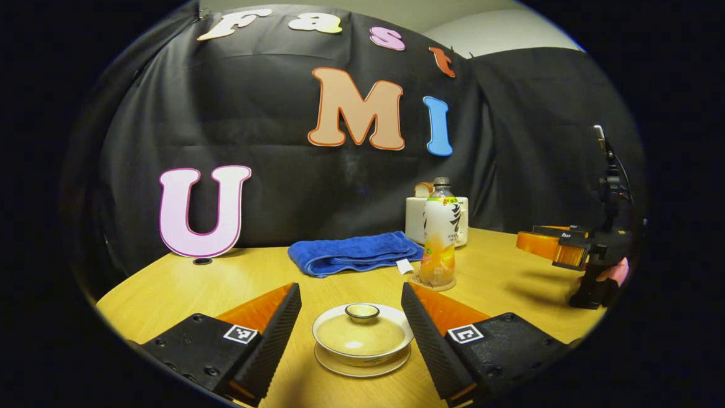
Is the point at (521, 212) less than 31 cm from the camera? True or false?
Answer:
False.
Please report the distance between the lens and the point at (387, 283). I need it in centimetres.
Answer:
Around 34.8 cm.
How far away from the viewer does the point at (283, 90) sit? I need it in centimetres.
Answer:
Around 49.3 cm.
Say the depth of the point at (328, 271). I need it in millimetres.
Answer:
Around 399 mm.
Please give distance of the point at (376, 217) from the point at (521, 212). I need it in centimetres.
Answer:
Around 69.0 cm.
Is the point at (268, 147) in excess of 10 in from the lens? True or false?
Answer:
True.
